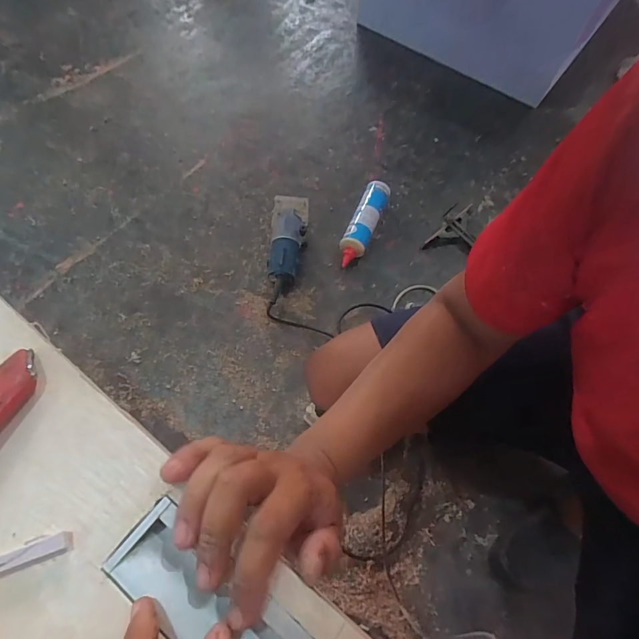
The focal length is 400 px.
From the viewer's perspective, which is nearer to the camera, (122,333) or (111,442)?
(111,442)

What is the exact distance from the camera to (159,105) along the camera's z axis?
49.16 inches

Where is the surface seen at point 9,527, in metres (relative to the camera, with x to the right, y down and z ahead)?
(-0.180, 0.121, 0.230)

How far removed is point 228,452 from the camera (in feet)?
0.83

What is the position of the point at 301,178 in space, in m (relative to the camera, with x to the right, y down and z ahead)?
(-0.050, -0.403, 1.129)

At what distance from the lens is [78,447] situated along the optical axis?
0.25 meters

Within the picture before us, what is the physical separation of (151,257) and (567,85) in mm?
1478

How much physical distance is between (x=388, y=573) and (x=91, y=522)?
0.64 meters

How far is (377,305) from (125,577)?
2.541 ft

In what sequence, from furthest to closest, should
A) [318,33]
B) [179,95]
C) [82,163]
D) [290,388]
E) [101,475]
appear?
[318,33]
[179,95]
[82,163]
[290,388]
[101,475]

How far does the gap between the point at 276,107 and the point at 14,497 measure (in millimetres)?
1291

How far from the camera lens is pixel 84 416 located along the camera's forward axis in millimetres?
258

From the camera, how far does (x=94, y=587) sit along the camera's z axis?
219mm

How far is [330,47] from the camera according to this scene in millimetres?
1490

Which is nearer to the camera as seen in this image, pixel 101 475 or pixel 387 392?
pixel 101 475

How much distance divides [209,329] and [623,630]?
824mm

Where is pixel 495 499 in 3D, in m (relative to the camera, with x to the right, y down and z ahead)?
(0.345, 0.353, 0.777)

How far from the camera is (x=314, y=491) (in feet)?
0.89

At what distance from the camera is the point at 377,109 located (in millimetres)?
1274

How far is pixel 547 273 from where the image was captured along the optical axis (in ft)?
1.01

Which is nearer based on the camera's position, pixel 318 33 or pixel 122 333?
pixel 122 333

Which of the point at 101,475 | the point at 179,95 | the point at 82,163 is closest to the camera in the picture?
the point at 101,475

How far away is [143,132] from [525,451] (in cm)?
131.1
